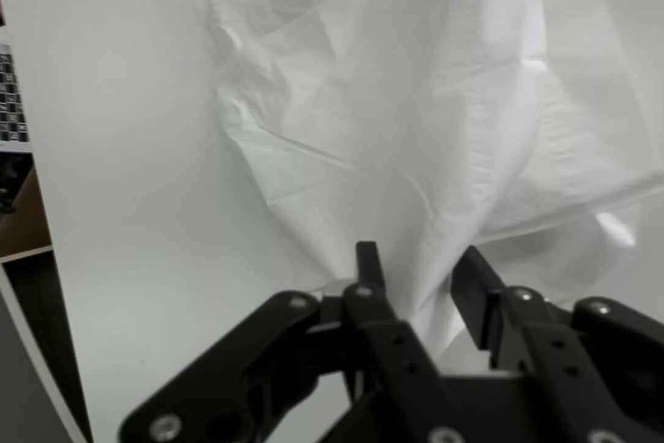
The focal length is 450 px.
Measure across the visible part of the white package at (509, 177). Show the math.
True span ~ 22.0 cm
Endpoints: (254, 177), (660, 177)
Span in the image = 660 - 254 = 406 px
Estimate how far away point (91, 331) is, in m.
0.446
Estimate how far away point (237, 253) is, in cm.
33.1
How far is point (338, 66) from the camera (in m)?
0.241
